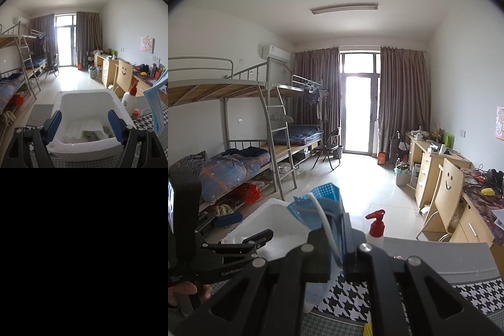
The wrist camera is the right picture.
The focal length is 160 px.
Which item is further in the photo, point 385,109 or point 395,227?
point 385,109

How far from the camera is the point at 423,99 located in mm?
2635

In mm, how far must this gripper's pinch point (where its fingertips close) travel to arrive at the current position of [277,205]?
220

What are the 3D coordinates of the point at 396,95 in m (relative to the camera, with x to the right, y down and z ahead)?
(1.224, -1.478, 2.800)

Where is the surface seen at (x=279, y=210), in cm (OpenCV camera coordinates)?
(-11.7, 8.8, 30.6)

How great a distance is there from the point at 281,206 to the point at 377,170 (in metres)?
2.61

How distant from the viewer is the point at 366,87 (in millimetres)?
3078

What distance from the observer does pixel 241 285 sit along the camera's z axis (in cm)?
4.5

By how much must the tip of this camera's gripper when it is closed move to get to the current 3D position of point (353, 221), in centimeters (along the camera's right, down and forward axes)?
(17.9, 48.4, 138.2)

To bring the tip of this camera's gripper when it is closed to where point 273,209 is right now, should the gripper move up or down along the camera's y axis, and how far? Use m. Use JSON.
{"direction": "down", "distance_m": 0.043}

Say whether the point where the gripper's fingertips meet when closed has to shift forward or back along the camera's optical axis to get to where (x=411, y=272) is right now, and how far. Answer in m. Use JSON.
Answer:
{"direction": "back", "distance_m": 0.073}

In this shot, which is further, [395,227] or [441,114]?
[441,114]

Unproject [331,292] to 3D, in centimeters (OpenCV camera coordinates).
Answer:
(-0.9, 25.6, 25.3)

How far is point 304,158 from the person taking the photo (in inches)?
114.75

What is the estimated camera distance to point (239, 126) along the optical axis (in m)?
2.15

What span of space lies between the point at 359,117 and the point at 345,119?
1.075ft

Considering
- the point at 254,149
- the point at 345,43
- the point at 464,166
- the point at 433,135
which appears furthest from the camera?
the point at 345,43

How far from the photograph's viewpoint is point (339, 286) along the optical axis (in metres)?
0.27

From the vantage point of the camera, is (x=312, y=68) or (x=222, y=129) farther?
(x=312, y=68)

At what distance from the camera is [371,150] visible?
3.48 metres

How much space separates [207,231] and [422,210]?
168.0cm

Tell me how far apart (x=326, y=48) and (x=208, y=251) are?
151.27 inches

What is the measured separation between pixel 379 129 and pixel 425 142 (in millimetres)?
1302

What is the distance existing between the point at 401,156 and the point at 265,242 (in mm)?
2797

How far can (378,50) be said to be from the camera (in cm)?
258.5

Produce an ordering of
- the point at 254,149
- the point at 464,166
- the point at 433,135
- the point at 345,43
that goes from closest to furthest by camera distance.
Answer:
the point at 464,166
the point at 254,149
the point at 433,135
the point at 345,43

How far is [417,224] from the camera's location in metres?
1.41
